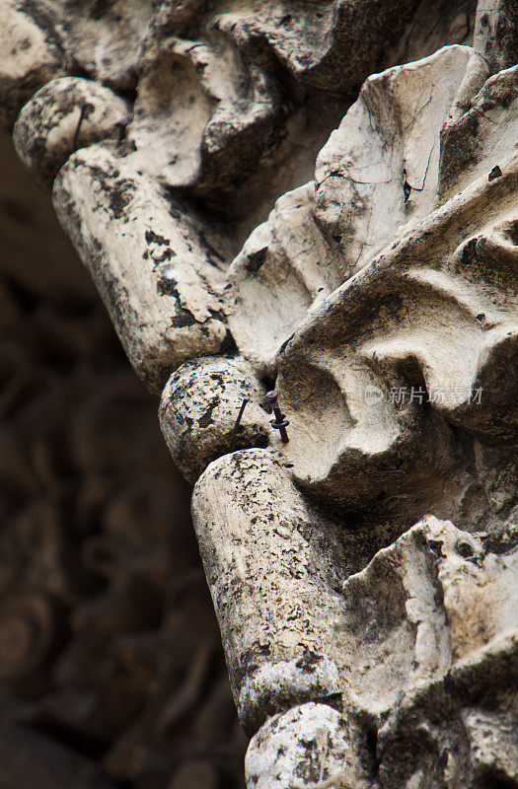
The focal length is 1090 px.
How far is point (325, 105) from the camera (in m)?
0.822
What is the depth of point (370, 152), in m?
0.731
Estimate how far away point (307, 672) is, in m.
0.594
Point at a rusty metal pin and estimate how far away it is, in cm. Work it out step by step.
Pixel: (237, 424)
Endpoints: (230, 450), (245, 397)
Size in the image = sqrt((245 - 230)^2 + (450 - 397)^2) = 55 px
Physical size: about 3.5 cm
Depth = focal length * physical size / size in the image = 1090 * 3.5 / 55 = 69.4 cm
